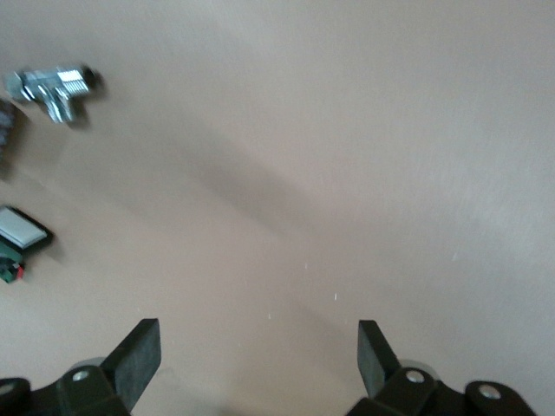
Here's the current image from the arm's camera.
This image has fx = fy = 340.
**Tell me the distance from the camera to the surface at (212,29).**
232 millimetres

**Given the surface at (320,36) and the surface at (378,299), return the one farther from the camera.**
the surface at (378,299)

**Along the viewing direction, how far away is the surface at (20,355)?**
336 millimetres

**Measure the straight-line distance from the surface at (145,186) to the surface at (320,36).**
173 millimetres

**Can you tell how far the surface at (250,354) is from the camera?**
301 millimetres

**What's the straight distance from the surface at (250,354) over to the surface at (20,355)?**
238 millimetres

